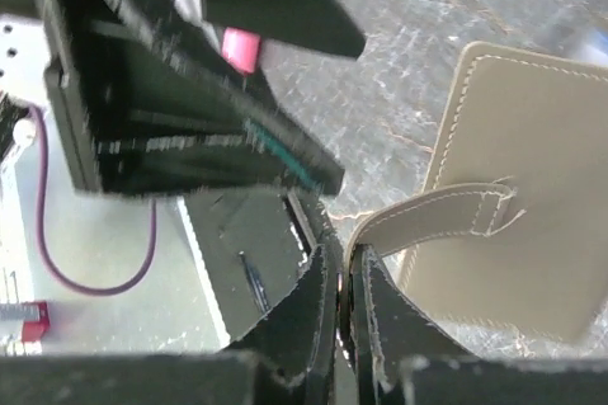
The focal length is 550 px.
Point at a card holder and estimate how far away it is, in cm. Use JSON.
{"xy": [562, 150], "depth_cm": 16.2}
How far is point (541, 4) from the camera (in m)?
0.355
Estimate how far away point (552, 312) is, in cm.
18.2
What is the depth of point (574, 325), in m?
0.184
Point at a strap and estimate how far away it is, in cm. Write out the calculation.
Position in the image: (455, 211)
Edges: (424, 193), (433, 239)
Span in pixels = sqrt((433 - 424)^2 + (239 - 193)^2) = 47 px
Actual span: about 1.4 cm
Depth = focal length * actual span / span in pixels = 550 * 1.4 / 47 = 16.4 cm
